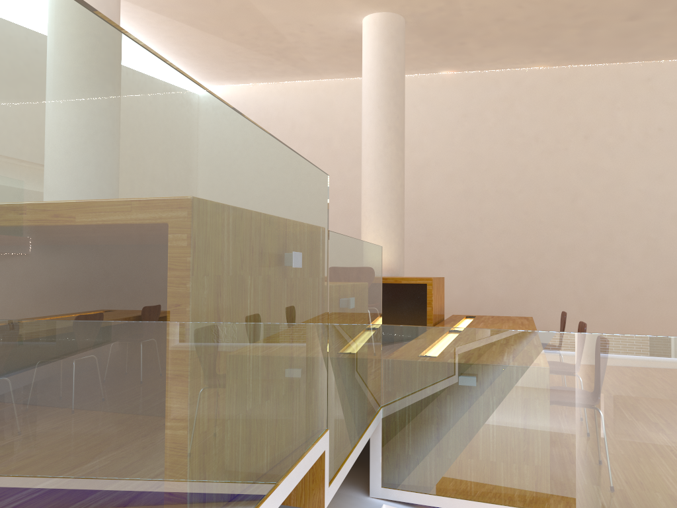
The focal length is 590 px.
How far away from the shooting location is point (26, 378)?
0.56 m

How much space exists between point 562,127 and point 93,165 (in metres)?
6.93

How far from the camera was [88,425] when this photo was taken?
0.65 metres

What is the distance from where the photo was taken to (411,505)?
2.75 metres

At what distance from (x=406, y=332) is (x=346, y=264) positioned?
0.87 meters

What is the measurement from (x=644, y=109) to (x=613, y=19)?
1.35 metres

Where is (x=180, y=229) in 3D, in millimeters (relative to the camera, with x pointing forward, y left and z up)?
(859, 232, 35)

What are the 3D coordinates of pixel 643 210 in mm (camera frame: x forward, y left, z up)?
(6535, -3401, 483)

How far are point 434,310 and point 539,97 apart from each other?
355cm

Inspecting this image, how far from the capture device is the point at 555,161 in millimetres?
6823

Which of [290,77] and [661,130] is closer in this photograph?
[661,130]

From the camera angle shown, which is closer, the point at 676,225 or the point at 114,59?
the point at 114,59

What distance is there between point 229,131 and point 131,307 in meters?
0.42

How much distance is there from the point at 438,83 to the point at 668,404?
5.60m

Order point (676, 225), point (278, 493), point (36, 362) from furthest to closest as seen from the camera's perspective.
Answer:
point (676, 225) → point (278, 493) → point (36, 362)

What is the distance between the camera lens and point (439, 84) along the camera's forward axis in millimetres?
7247

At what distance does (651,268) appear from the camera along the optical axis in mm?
6494

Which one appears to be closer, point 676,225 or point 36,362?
point 36,362

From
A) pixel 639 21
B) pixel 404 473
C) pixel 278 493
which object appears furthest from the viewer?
pixel 639 21

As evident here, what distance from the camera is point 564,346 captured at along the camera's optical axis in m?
2.51

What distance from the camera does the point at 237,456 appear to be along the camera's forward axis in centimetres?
107

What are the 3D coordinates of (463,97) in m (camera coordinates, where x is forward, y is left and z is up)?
(7.16, -1.52, 1.91)

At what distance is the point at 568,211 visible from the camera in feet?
22.2
